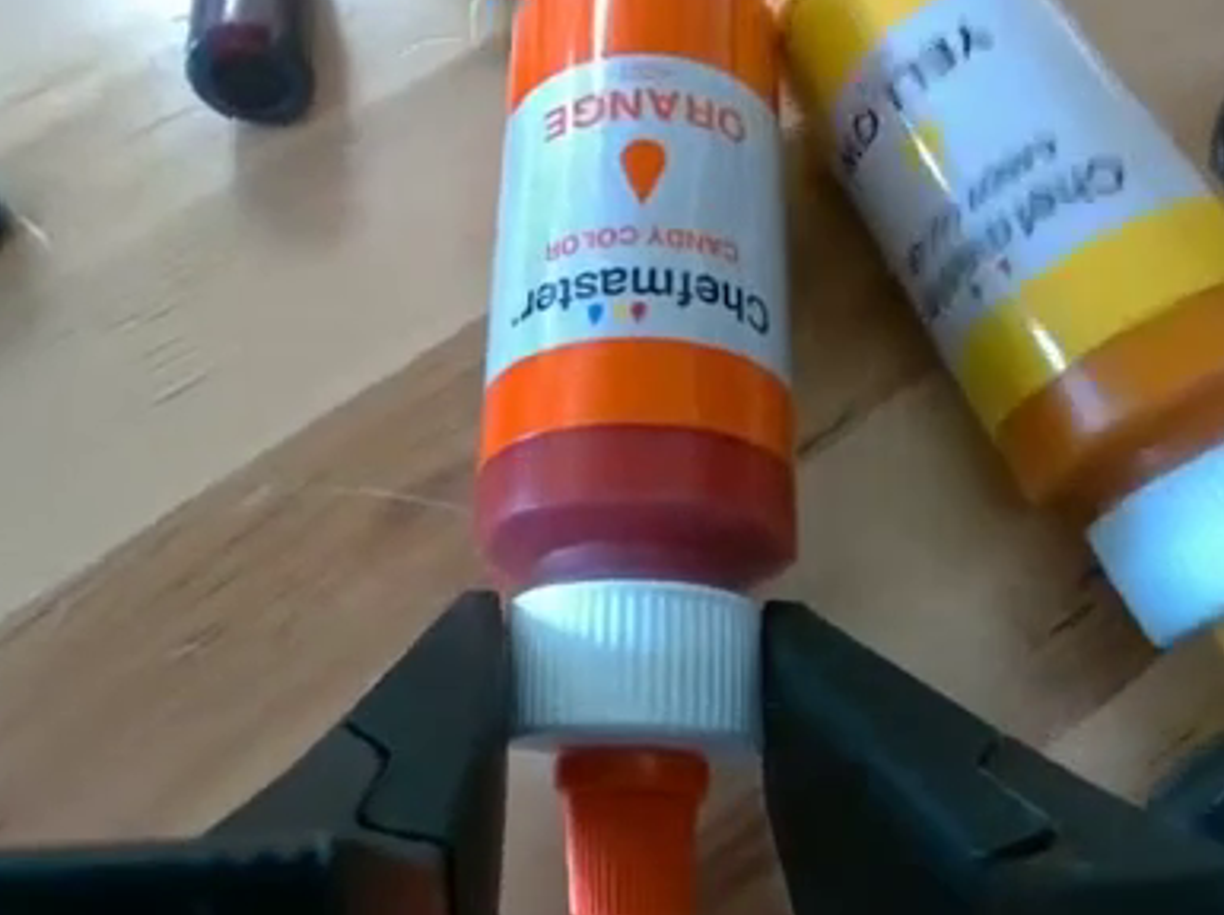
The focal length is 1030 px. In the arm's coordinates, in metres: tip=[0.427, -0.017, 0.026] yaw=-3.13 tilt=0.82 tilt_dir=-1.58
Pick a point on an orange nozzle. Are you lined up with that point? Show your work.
Orange nozzle: pixel (634, 853)
Spot straight below the gripper: (664, 658)
Offset right in the image: about -0.004 m
Offset up in the image: about -0.021 m
Image right, in the arm's axes = (cos(yaw), sin(yaw)) = (cos(-3.13), sin(-3.13)) = (-1.000, -0.012)
Image up, in the arm's axes = (-sin(yaw), cos(yaw)) = (0.012, -1.000)
Move = offset right * image right + offset up * image up = -0.004 * (-1.000, -0.012) + (-0.021) * (0.012, -1.000) = (0.004, 0.021) m
New position = tip + move = (0.427, -0.017) + (0.004, 0.021) = (0.431, 0.004) m
Length of the move = sqrt(0.004^2 + 0.021^2) = 0.021 m
Lined up (within 0.02 m)? 0.021 >= 0.02, so no
